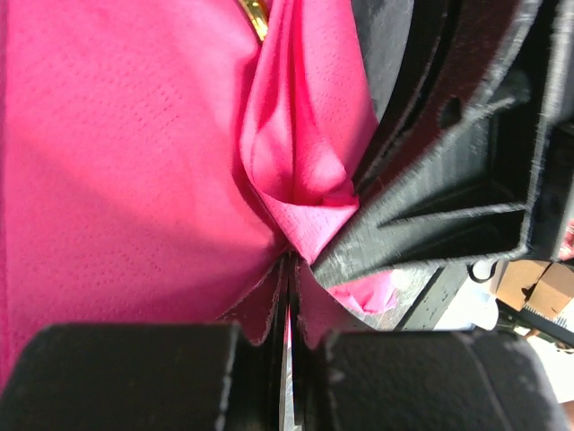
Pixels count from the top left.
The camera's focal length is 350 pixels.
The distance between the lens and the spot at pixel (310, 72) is 108 mm.
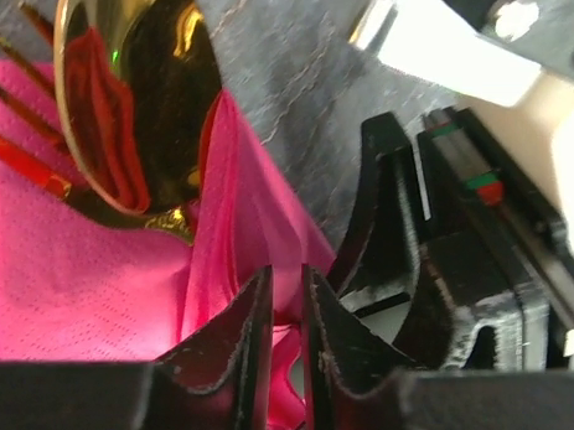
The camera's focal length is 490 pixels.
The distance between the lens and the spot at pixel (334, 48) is 149 mm.
